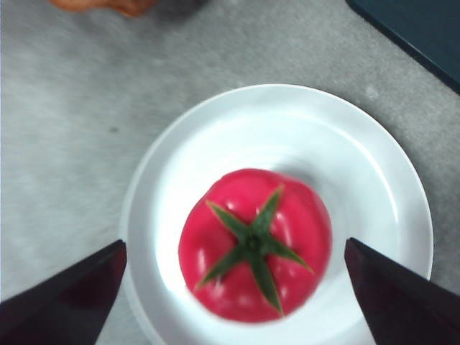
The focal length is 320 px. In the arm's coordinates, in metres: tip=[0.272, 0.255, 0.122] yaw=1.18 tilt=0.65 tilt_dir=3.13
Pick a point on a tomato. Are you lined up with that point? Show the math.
Tomato: pixel (256, 244)
Where the gripper would land if it went straight down: (251, 249)
Offset right in the picture ≈ 0.001 m
Offset up in the picture ≈ 0.002 m
Picture right, in the arm's axes = (cos(yaw), sin(yaw)) = (cos(1.18), sin(1.18)) = (0.381, 0.925)
Picture up, in the arm's axes = (-sin(yaw), cos(yaw)) = (-0.925, 0.381)
Move = offset right · picture right + offset up · picture up = 0.001 · (0.381, 0.925) + 0.002 · (-0.925, 0.381) = (-0.001, 0.002) m
Goal = tip + move = (0.272, 0.255) + (-0.001, 0.002) = (0.271, 0.257) m
Length of the move = √((-0.001)² + 0.002²) = 0.002 m
Lined up (within 0.02 m)? 0.002 < 0.02, so yes
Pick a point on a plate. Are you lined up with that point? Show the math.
Plate: pixel (172, 187)
Where the gripper would land if it went straight down: (251, 249)
Offset right in the picture ≈ -0.071 m
Offset up in the picture ≈ 0.041 m
Picture right, in the arm's axes = (cos(yaw), sin(yaw)) = (cos(1.18), sin(1.18)) = (0.381, 0.925)
Picture up, in the arm's axes = (-sin(yaw), cos(yaw)) = (-0.925, 0.381)
Move = offset right · picture right + offset up · picture up = -0.071 · (0.381, 0.925) + 0.041 · (-0.925, 0.381) = (-0.065, -0.050) m
Goal = tip + move = (0.272, 0.255) + (-0.065, -0.050) = (0.207, 0.205) m
Length of the move = √((-0.065)² + (-0.050)²) = 0.082 m
Lined up (within 0.02 m)? 0.082 ≥ 0.02, so no
